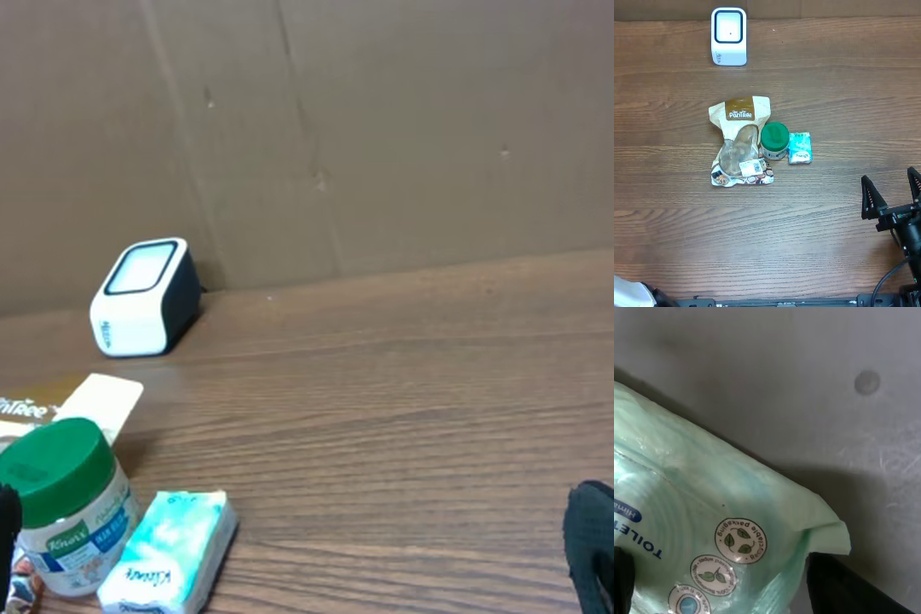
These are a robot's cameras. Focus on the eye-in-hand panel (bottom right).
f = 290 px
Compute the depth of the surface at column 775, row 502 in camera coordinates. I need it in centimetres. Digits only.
8.6
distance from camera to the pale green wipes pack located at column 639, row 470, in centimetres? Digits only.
8.1
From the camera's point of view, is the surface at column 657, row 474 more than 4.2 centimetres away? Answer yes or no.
Yes.
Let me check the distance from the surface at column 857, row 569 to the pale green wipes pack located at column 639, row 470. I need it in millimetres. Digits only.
76
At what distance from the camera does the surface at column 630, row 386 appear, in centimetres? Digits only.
9.0
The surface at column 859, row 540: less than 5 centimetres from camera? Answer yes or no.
No.
